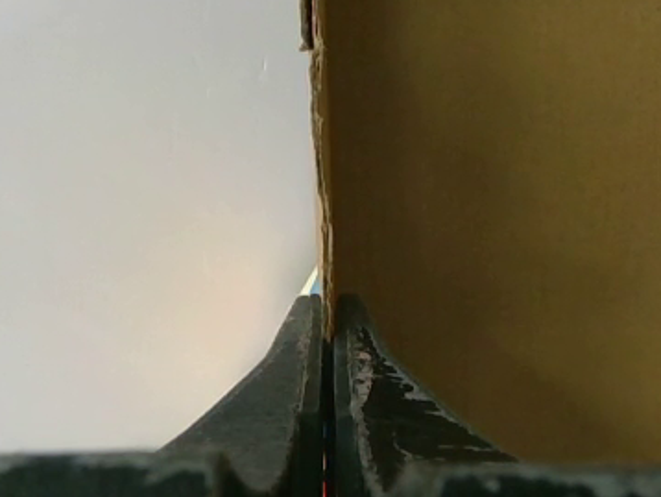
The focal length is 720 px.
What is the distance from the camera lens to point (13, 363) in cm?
63.8

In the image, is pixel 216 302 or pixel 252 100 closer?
pixel 252 100

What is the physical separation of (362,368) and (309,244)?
0.555 m

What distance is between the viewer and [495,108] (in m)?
0.169

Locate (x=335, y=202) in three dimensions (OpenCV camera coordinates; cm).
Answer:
(0.1, -1.1, 16.6)

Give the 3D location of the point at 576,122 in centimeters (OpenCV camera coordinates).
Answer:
(5.9, -3.0, 17.1)

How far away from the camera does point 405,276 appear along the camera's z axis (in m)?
0.174

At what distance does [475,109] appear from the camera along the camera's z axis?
0.169 meters

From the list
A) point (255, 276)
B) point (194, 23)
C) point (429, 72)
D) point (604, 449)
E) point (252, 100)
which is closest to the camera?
point (429, 72)

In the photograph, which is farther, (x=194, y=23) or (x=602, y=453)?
(x=194, y=23)

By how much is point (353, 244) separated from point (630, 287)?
0.072 metres

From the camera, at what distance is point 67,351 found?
64.9 cm

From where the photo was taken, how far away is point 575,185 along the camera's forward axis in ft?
0.572

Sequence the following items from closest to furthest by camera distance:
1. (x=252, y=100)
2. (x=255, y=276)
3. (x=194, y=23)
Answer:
1. (x=194, y=23)
2. (x=252, y=100)
3. (x=255, y=276)

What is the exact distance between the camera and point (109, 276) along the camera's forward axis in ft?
2.020

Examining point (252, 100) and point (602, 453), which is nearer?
point (602, 453)

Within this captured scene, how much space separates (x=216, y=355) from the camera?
703mm

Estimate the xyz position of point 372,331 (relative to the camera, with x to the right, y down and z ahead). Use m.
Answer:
(0.007, 0.014, 0.123)

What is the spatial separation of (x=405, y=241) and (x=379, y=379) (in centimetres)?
7.7

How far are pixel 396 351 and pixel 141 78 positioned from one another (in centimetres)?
40.9

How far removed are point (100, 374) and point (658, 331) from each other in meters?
0.582

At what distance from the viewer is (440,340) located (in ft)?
0.584
